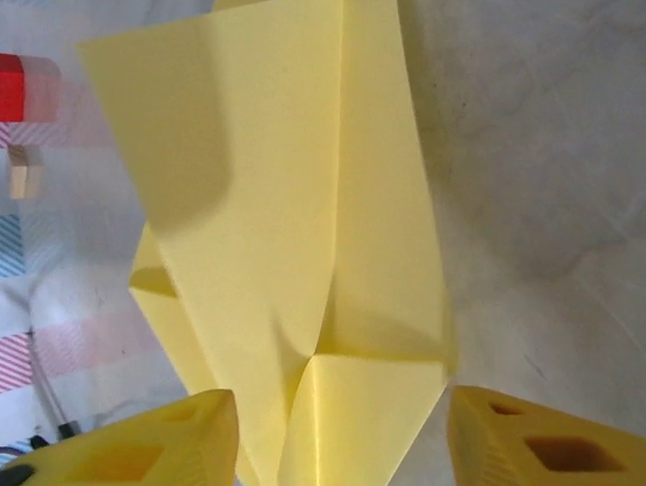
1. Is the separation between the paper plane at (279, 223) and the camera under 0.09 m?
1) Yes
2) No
2
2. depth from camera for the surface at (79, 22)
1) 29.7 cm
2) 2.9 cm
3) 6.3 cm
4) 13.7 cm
1
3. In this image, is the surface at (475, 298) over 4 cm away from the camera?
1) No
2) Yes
2
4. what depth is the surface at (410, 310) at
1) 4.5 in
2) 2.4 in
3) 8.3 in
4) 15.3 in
1
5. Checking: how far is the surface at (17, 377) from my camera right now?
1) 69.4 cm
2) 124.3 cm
1
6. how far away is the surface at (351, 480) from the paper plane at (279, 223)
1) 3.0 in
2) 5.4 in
1
